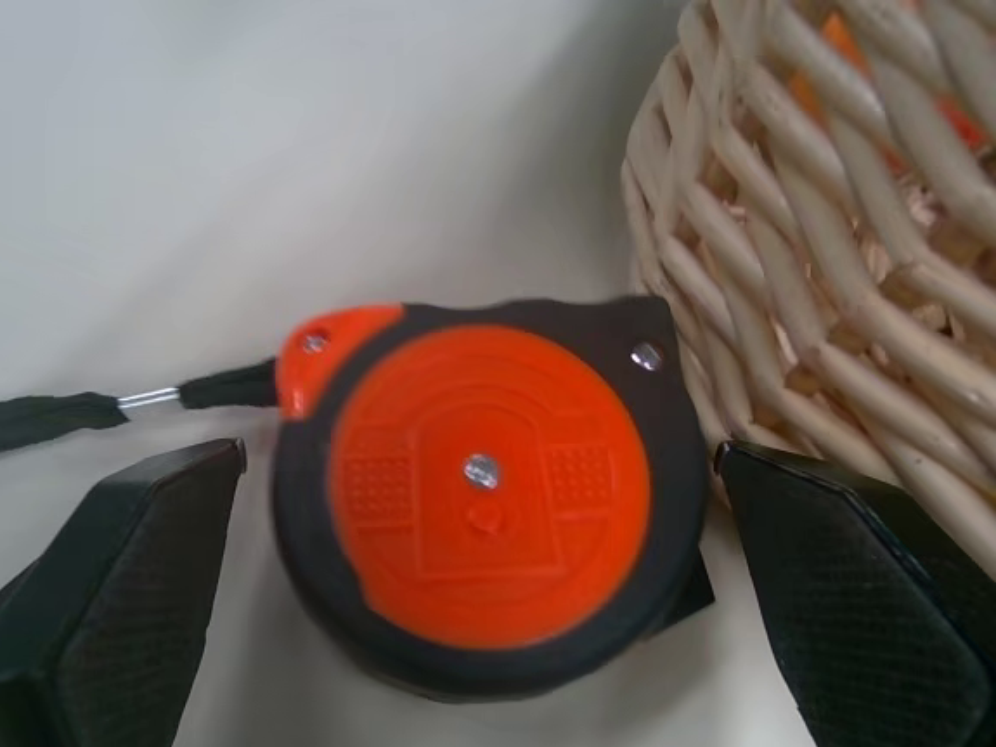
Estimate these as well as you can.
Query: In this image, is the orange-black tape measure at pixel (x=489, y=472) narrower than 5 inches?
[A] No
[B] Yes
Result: [B]
